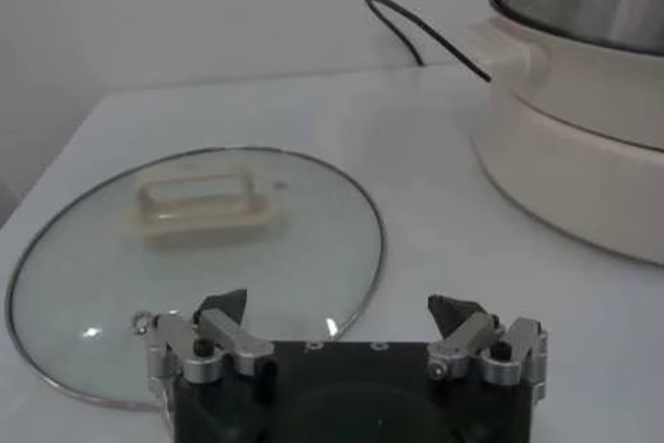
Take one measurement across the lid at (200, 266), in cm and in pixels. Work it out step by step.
Physical size ≈ 27.4 cm
Edge pixels: (12, 339), (371, 201)
Size in the image = √((371 − 12)² + (339 − 201)²) = 385 px
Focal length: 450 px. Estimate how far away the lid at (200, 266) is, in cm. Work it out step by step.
Depth = focal length × physical size ÷ size in the image = 450 × 27.4 ÷ 385 = 32.0 cm
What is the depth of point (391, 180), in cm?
42.0
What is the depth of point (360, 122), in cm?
51.6
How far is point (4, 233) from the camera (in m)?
0.383
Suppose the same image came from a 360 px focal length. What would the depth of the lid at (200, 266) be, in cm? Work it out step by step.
Depth = focal length × physical size ÷ size in the image = 360 × 27.4 ÷ 385 = 25.6 cm
